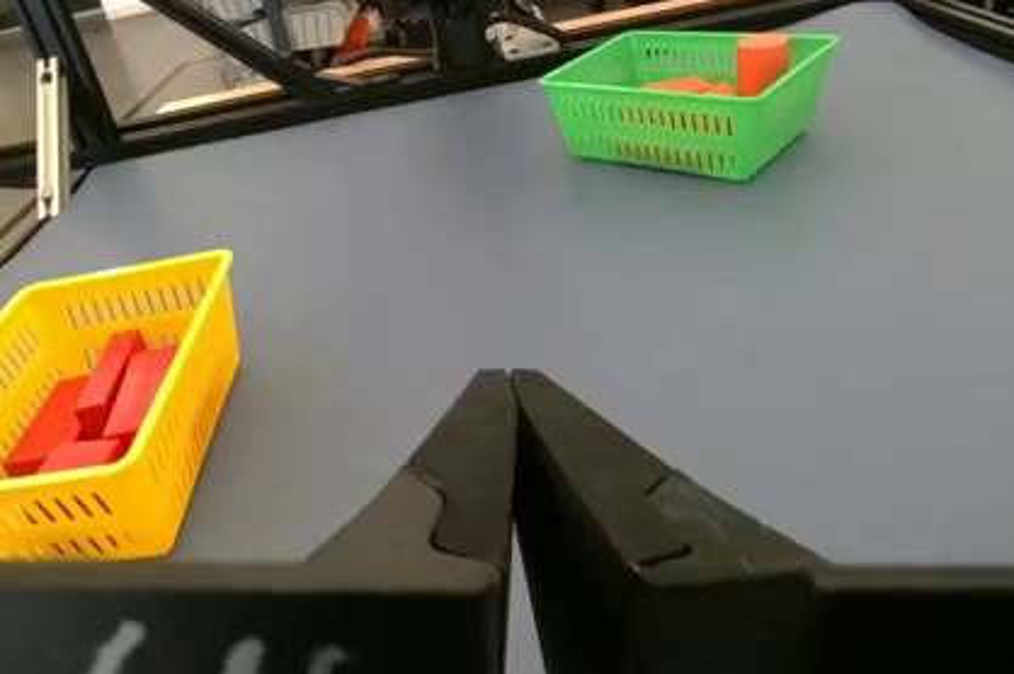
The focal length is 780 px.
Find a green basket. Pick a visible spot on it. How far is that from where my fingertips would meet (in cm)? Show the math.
Where the fingertips would meet: at (508, 397), depth ≈ 10.9 cm
Green basket: at (714, 136), depth ≈ 43.7 cm
Ahead = object depth - fingertip depth = 43.7 - 10.9 = 32.8 cm
Right of the fingertips ≈ 14.8 cm
Down from the fingertips ≈ -9.0 cm
Straight-line distance = √(ahead² + right² + down²) = √(32.8² + 14.8² + (-9.0)²) = 37.1 cm
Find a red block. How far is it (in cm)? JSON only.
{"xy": [127, 345], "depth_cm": 36.5}
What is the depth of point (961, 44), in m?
0.558
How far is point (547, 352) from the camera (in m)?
0.345
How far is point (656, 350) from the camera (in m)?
0.331
